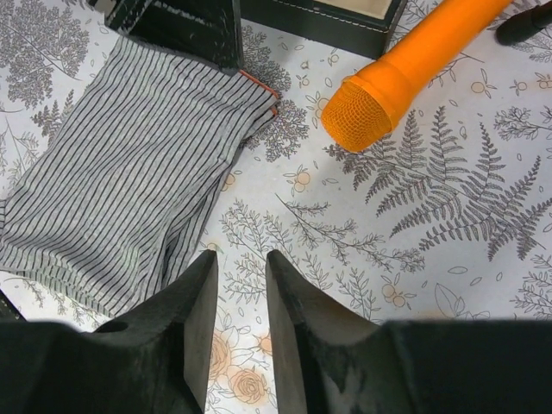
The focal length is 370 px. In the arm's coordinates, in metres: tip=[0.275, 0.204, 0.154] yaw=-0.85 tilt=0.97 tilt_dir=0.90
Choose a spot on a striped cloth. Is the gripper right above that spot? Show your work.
Striped cloth: pixel (90, 230)
Where the gripper would land: (293, 248)
Error right in the image ≈ -0.185 m
Error up in the image ≈ 0.016 m
Image right, in the arm's axes = (cos(yaw), sin(yaw)) = (cos(-0.85), sin(-0.85)) = (0.660, -0.751)
Image up, in the arm's axes = (-sin(yaw), cos(yaw)) = (0.751, 0.660)
Move = error right × image right + error up × image up = -0.185 × (0.660, -0.751) + 0.016 × (0.751, 0.660) = (-0.110, 0.149) m
Target = tip + move = (0.275, 0.204) + (-0.110, 0.149) = (0.165, 0.353) m
Distance to move = √((-0.110)² + 0.149²) = 0.185 m
Lined up (within 0.02 m)? 0.185 ≥ 0.02, so no
